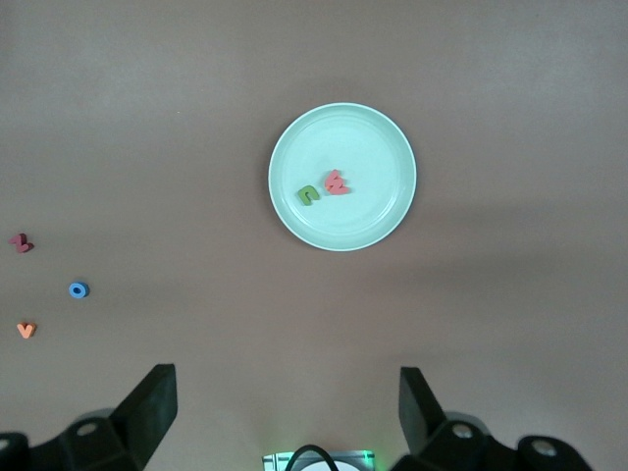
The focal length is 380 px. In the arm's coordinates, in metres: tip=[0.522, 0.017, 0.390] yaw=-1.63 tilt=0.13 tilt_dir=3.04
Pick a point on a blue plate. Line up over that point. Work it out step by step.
Blue plate: at (347, 137)
Spot straight below the gripper: (307, 212)
Error right in the image ≈ 0.057 m
Error up in the image ≈ 0.102 m
Image right, in the arm's axes = (cos(yaw), sin(yaw)) = (cos(-1.63), sin(-1.63)) = (-0.059, -0.998)
Image up, in the arm's axes = (-sin(yaw), cos(yaw)) = (0.998, -0.059)
Move = error right · image right + error up · image up = 0.057 · (-0.059, -0.998) + 0.102 · (0.998, -0.059) = (0.098, -0.063) m
New position = tip + move = (0.522, 0.017) + (0.098, -0.063) = (0.620, -0.046) m
Length of the move = √(0.098² + (-0.063)²) = 0.117 m
Lined up before the move (within 0.02 m)? 0.117 ≥ 0.02, so no
